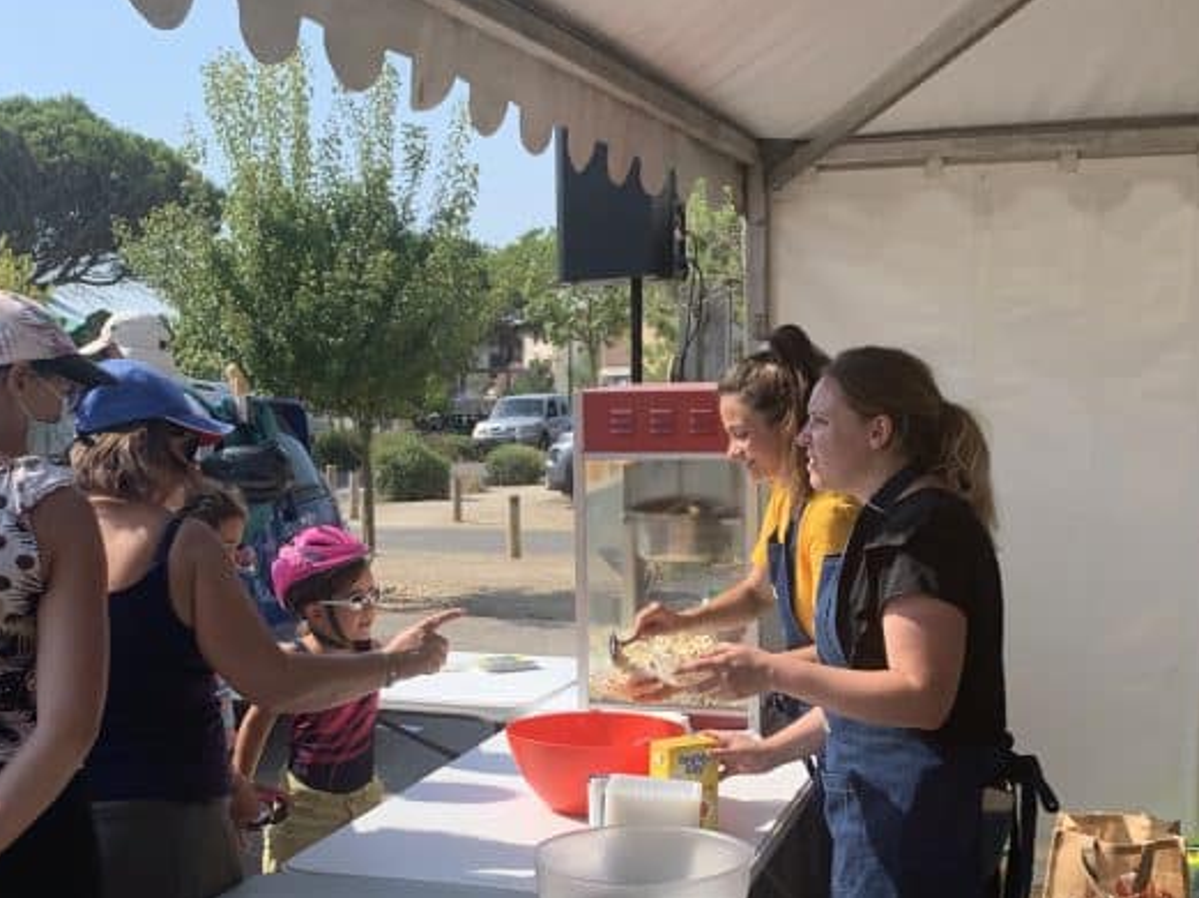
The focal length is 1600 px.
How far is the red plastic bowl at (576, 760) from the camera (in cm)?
286.3
